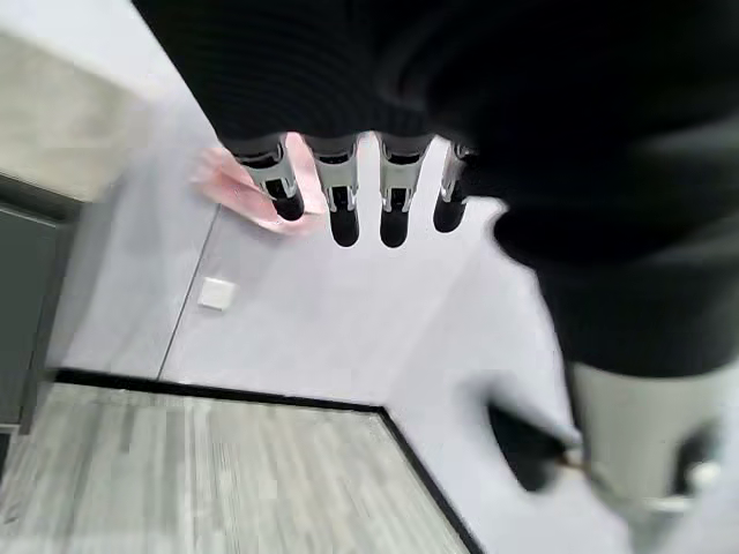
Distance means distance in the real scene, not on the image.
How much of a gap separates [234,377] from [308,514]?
418 mm

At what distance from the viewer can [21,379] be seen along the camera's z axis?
18.70 inches

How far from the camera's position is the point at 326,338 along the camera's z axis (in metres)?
1.14

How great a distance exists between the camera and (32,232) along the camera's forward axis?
415mm

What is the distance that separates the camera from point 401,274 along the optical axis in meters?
1.18

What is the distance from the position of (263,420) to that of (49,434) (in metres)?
0.50

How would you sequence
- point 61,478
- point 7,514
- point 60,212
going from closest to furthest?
point 60,212 → point 7,514 → point 61,478

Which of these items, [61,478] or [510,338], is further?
[510,338]

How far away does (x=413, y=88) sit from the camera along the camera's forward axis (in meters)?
0.06

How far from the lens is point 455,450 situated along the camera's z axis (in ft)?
3.53

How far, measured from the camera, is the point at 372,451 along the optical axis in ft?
4.11

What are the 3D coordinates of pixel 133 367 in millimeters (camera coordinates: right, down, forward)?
(-629, 182, 931)

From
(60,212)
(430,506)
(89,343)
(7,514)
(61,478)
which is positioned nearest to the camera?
(60,212)

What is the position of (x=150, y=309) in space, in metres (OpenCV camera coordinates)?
(-0.563, 0.033, 0.897)

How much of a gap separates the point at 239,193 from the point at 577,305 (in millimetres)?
910

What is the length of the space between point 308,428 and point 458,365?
1.746 feet

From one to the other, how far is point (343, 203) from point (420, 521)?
1171mm

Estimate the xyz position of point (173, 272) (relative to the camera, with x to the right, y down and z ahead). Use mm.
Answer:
(-501, -58, 887)

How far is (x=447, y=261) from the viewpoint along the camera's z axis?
124.4 cm

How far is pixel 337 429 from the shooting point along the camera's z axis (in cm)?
125.7

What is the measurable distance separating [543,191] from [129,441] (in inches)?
40.77

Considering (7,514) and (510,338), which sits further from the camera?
(510,338)

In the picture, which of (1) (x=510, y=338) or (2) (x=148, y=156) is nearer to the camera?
(2) (x=148, y=156)
